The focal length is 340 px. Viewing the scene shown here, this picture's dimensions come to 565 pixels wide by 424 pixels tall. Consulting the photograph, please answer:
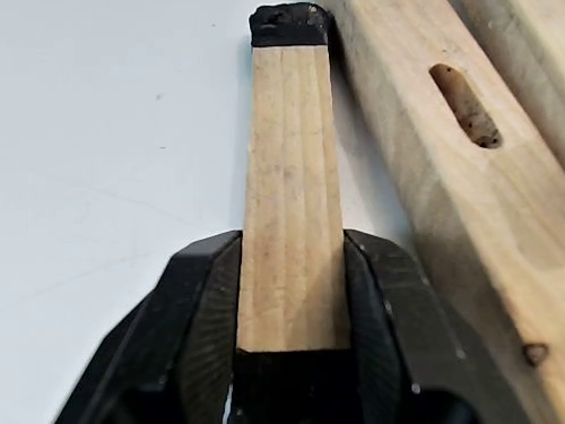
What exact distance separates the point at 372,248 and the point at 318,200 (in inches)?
0.97

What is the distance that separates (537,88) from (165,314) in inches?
4.67

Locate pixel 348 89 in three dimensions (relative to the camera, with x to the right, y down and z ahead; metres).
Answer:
(0.026, -0.048, 0.135)

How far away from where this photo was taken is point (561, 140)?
0.094m

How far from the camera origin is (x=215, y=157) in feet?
0.382

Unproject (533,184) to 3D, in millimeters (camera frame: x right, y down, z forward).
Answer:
(61, -7, 82)

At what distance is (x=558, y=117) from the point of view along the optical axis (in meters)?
0.095

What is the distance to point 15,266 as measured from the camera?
0.328 feet

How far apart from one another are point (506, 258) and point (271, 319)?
53mm

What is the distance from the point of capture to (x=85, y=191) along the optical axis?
0.110 metres

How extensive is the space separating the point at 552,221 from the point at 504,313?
0.085 ft

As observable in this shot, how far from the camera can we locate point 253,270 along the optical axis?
0.086 meters

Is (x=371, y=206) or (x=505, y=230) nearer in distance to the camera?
(x=505, y=230)

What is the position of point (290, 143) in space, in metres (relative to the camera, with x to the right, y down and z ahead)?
(0.003, -0.021, 0.103)

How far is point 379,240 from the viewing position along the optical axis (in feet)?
0.260

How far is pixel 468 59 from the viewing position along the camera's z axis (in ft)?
0.339

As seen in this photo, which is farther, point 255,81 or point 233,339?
point 255,81

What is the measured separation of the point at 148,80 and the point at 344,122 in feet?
0.244

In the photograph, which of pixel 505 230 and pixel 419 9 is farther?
pixel 419 9

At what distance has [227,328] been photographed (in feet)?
0.244

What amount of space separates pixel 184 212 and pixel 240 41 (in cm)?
7.5
